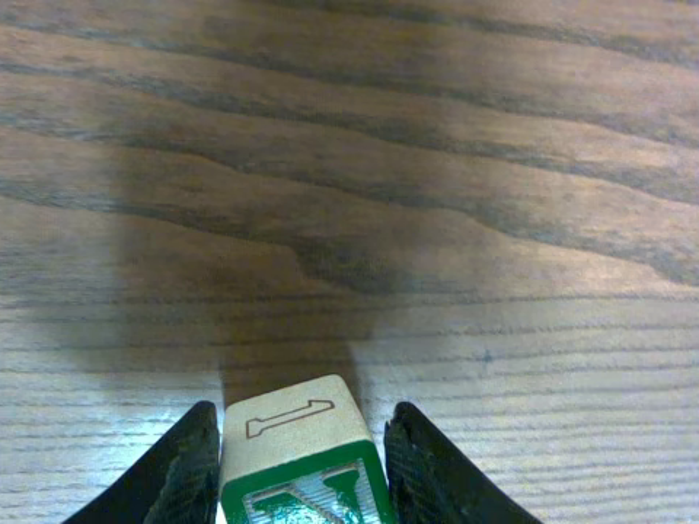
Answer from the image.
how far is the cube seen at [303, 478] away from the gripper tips 1.2 centimeters
